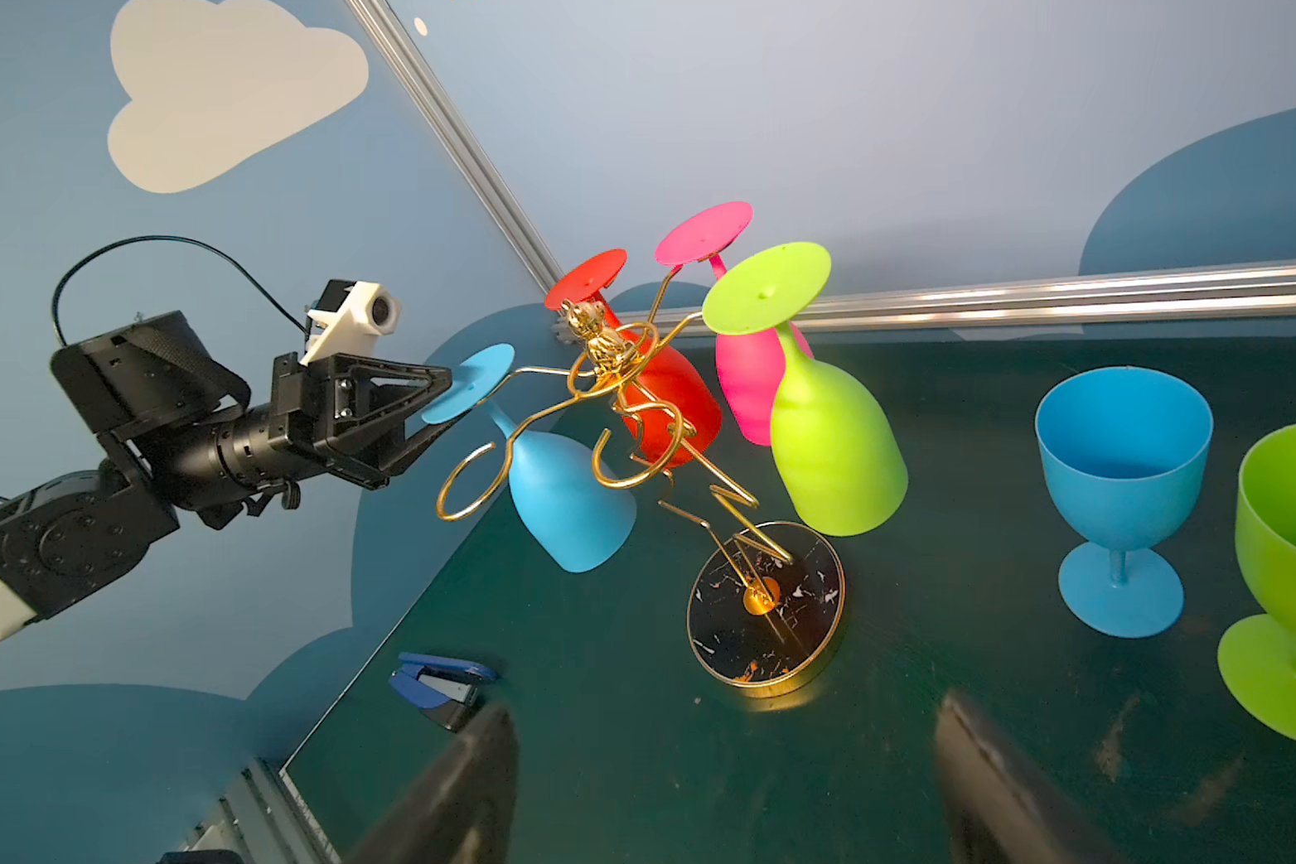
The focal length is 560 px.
If the blue cup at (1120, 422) were pushed a little toward the left edge of the frame, would it get farther from the centre? no
Is the blue cup lost if only the left half of the frame is kept? yes
